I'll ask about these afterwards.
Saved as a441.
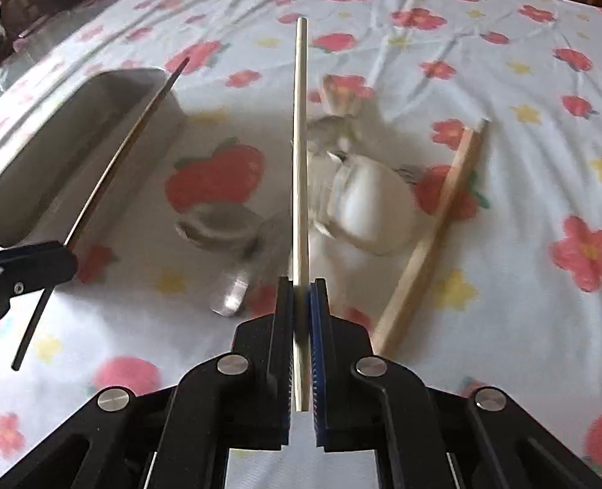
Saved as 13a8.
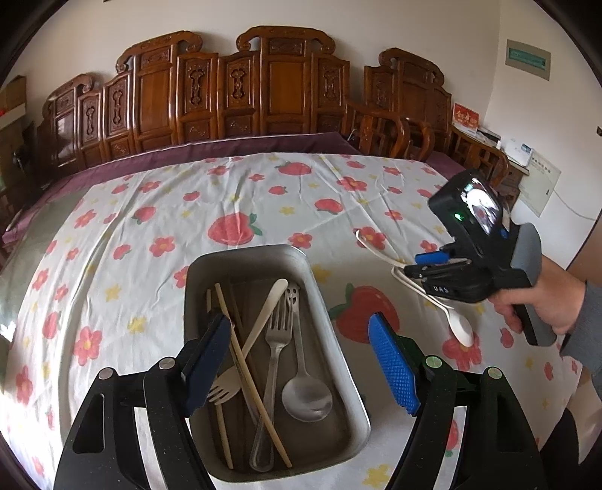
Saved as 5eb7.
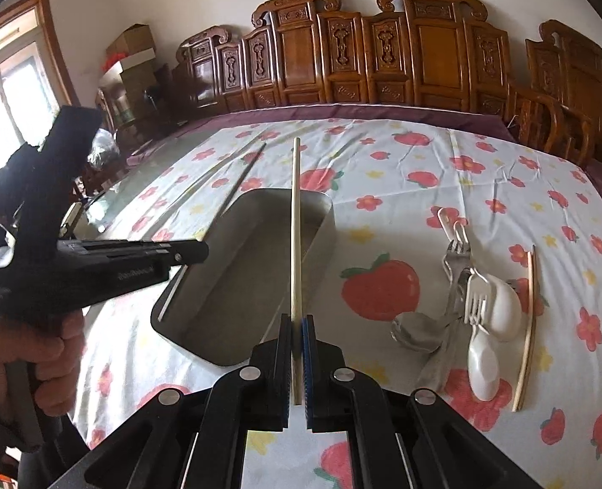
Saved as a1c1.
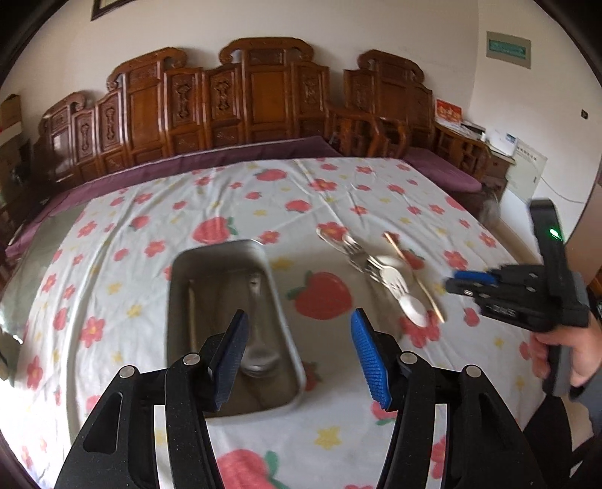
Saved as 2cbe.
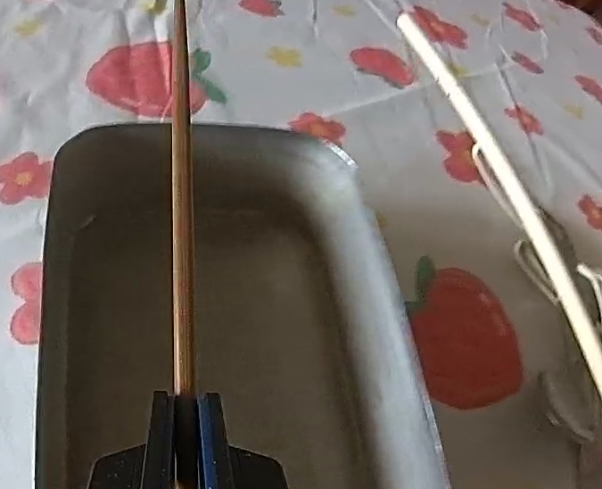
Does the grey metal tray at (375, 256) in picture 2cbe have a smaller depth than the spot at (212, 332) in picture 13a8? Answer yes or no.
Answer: no
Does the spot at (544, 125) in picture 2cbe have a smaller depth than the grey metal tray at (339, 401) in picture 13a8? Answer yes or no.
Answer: no
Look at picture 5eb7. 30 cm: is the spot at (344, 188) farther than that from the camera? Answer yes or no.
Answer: yes
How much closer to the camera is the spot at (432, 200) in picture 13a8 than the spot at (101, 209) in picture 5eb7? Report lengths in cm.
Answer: 41.2 cm
